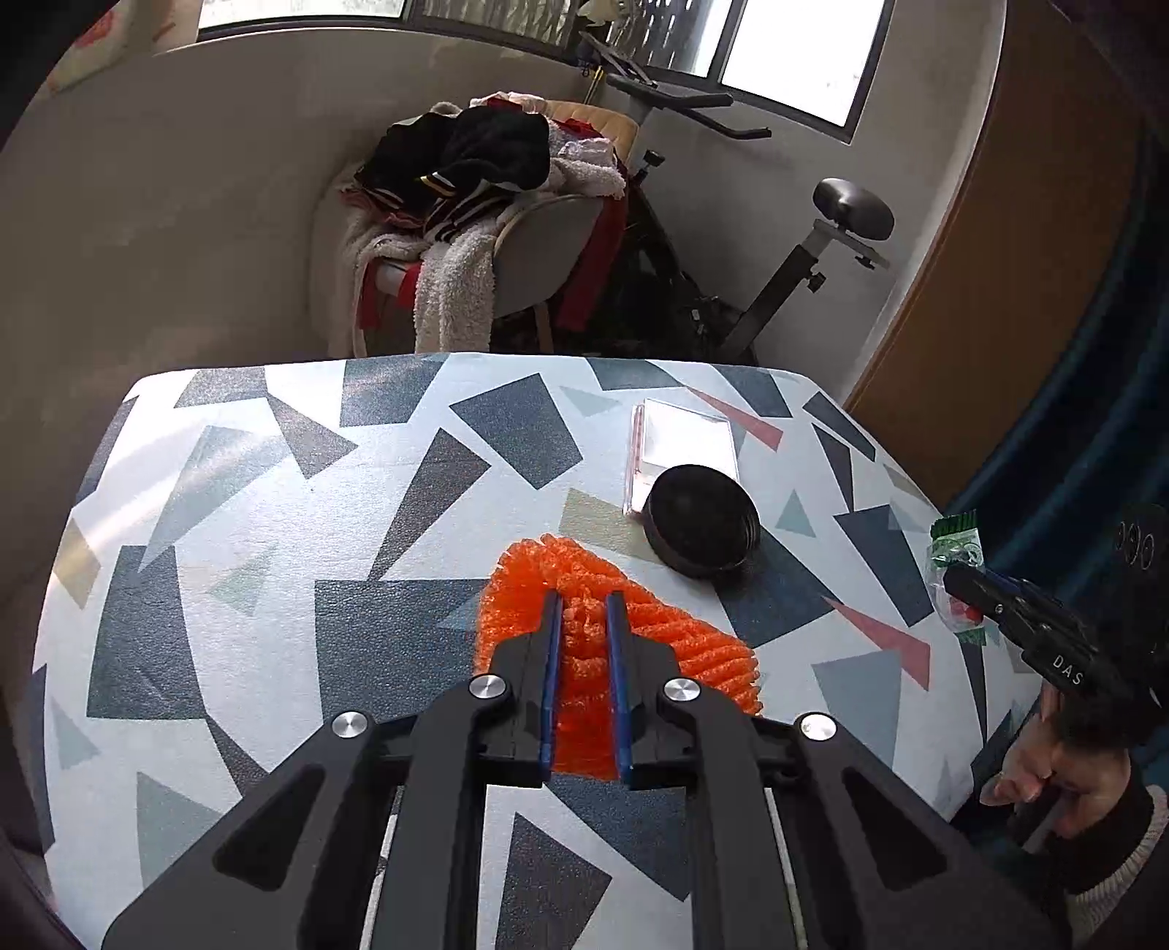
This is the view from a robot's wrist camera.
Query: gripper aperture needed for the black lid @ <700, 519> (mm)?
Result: 90 millimetres
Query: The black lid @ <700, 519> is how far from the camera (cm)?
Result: 33.4 centimetres
